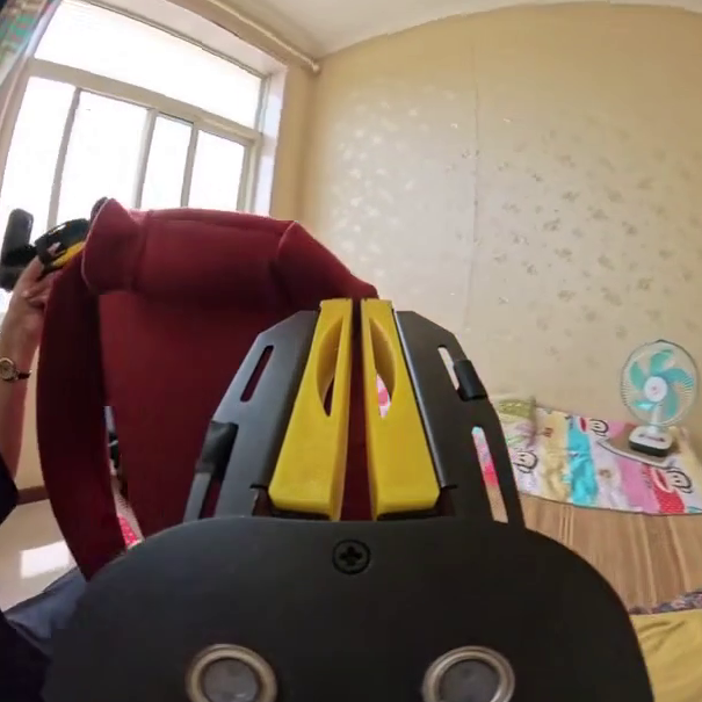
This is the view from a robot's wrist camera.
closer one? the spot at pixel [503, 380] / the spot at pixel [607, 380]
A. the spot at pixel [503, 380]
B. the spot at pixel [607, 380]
B
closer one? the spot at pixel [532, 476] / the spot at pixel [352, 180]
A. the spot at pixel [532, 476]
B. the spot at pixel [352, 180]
A
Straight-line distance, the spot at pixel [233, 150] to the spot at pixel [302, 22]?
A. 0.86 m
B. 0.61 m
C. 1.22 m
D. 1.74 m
C
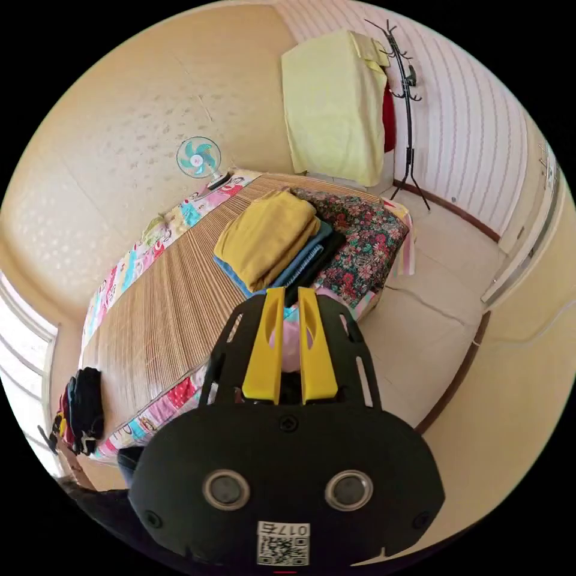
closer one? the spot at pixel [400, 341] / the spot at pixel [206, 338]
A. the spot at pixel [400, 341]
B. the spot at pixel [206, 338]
B
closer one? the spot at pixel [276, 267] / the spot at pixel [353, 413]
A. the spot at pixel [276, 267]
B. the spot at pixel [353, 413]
B
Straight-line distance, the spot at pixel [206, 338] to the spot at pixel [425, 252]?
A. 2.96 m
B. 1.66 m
B
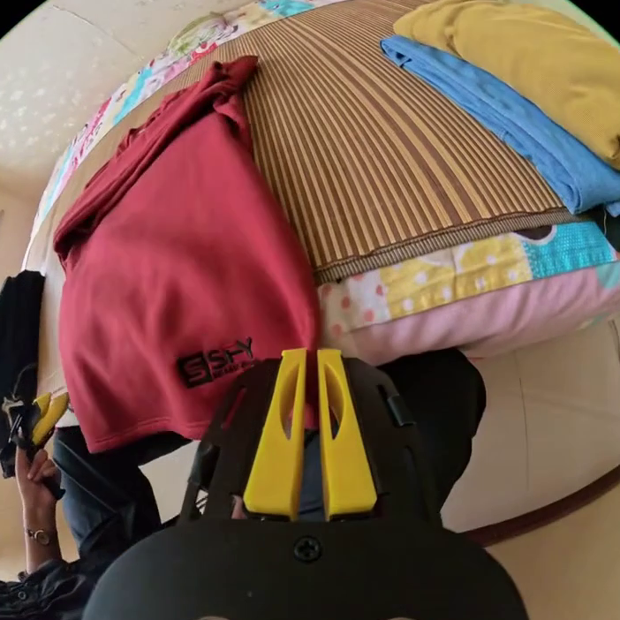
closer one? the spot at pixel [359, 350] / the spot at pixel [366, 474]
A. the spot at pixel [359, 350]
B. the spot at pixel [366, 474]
B
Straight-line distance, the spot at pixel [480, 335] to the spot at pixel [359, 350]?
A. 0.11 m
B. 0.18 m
A
